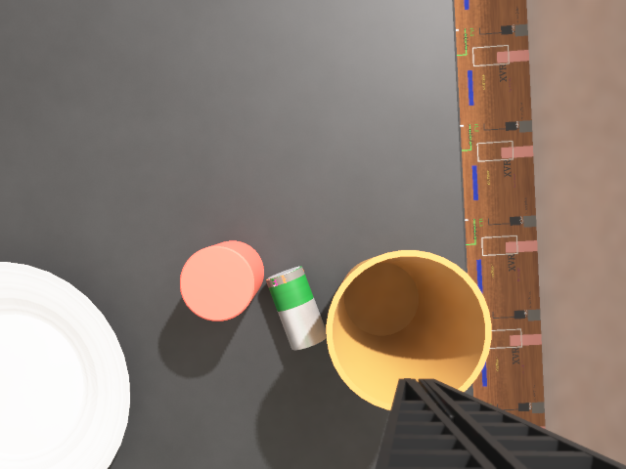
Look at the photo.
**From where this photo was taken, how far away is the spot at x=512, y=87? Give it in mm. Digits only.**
1117

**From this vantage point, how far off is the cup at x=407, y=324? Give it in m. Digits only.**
0.367

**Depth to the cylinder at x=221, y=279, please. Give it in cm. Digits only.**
30.5

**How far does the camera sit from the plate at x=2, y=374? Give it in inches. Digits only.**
14.5

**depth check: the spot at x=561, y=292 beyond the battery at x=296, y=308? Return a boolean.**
True

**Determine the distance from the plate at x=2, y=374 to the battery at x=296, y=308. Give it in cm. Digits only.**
21.7

